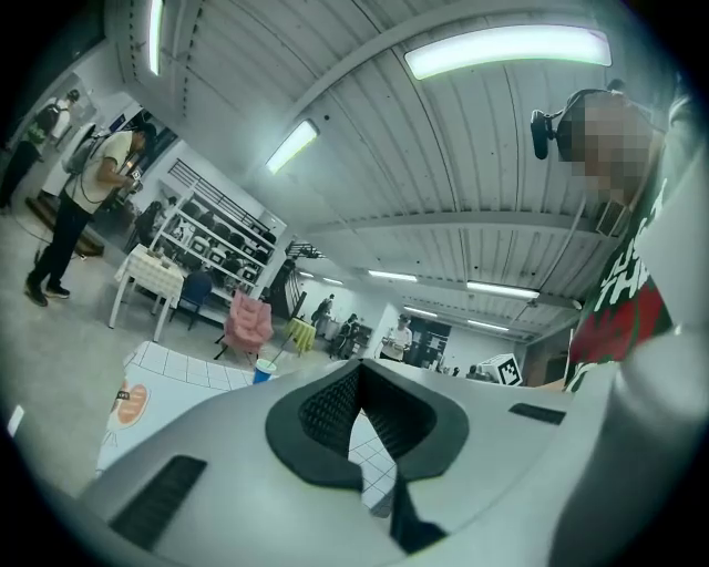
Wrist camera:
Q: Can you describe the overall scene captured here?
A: This is a fisheye view of a large indoor workspace with a corrugated ceiling and bright strip lights. Several people are standing or working around the room, among tables, chairs and a shelving rack. A gripper with dark, textured pads fills the foreground, and a person with a blurred face stands close by on the right.
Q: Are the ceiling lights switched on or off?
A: The ceiling lights are switched on.
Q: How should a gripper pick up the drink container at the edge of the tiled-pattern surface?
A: Grip its sides gently and keep it upright.
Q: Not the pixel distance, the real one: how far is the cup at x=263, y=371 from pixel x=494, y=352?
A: 651 cm
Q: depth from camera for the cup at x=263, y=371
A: 50 cm
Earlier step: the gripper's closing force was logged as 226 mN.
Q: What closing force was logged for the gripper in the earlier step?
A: 226 mN
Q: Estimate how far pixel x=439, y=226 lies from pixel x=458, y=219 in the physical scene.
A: 26 cm
